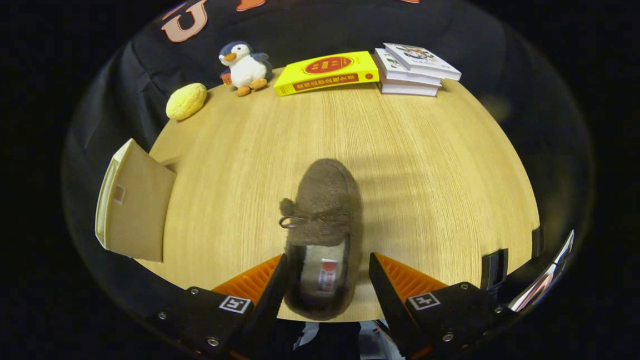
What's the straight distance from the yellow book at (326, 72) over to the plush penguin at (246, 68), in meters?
Roughly 0.257 m in a straight line.

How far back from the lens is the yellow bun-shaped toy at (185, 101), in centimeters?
I'd say 44.4 cm.

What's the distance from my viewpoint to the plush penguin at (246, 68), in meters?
Somewhere near 0.414 m.

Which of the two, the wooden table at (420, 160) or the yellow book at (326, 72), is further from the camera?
The yellow book sits farther back.

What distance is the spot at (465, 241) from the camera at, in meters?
The camera is 0.197 m from the spot at (465, 241).

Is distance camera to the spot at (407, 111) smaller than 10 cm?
No.

